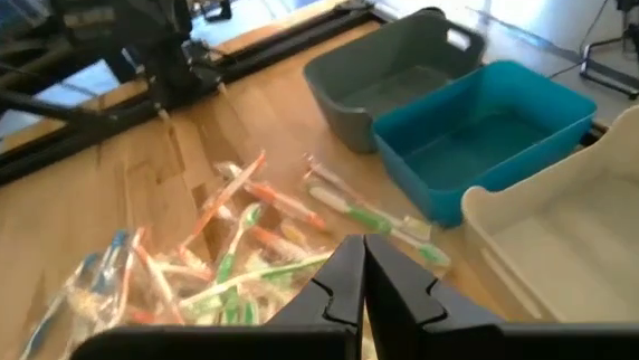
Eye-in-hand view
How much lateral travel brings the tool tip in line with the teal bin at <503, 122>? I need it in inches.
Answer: Right: 7 inches
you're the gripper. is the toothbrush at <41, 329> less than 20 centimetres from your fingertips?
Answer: No
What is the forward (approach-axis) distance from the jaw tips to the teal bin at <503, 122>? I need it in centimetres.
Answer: 33 centimetres
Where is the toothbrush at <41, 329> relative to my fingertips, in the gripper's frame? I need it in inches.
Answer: Left: 12 inches / down: 8 inches / forward: 8 inches
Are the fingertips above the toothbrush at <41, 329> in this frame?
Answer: Yes
